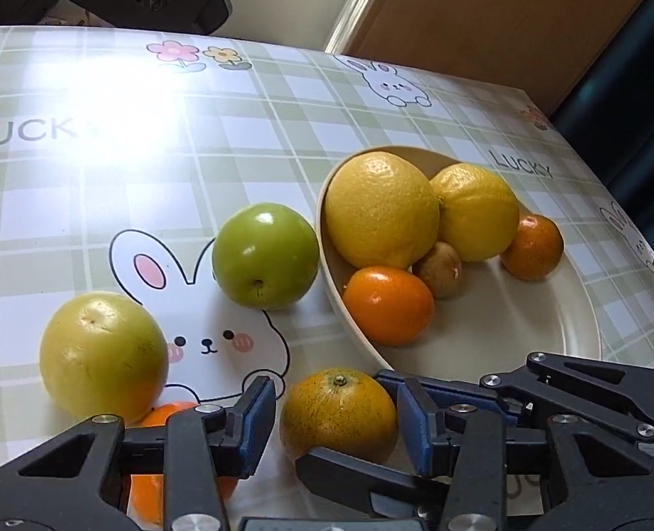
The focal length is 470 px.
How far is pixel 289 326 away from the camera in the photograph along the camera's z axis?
0.678ft

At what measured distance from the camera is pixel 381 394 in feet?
0.475

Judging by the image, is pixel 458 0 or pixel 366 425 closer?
pixel 366 425

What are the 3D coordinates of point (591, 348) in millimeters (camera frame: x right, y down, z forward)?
(160, 50, 249)

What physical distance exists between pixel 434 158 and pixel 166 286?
0.190 meters

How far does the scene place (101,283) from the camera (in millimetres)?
180

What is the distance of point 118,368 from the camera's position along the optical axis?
0.127 metres

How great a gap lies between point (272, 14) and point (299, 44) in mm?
114

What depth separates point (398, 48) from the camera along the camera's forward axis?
578 millimetres

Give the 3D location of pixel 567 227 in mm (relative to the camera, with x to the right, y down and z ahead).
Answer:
(210, -34, 373)

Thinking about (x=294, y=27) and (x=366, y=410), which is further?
(x=294, y=27)

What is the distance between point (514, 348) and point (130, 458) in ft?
0.719

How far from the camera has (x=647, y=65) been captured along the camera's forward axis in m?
0.483

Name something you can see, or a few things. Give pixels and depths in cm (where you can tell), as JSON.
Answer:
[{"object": "desk", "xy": [29, 205], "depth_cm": 18.6}, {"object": "mandarin", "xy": [155, 481]}]

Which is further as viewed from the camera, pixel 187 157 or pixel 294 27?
pixel 294 27

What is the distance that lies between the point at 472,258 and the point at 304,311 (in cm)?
10.1

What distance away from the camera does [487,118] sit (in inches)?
17.78

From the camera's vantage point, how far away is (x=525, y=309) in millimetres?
272
